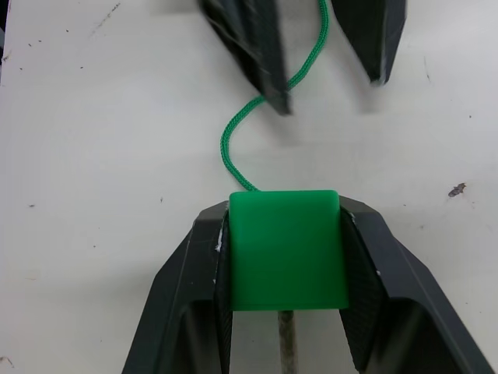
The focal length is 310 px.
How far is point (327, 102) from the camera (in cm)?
11.2
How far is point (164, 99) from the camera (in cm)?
11.5
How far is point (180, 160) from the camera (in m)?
0.108
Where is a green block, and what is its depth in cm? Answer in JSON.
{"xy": [286, 249], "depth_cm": 7.7}
